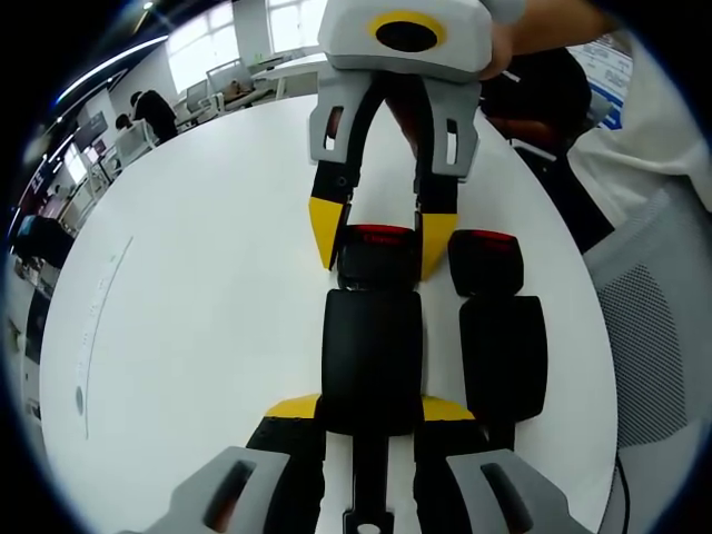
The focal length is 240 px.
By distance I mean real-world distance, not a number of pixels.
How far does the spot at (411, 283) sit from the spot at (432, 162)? Somewhere around 7.2 centimetres.
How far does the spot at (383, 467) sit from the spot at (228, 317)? Somewhere around 14.1 centimetres.
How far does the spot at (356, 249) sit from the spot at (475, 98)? Somewhere around 11.8 centimetres.
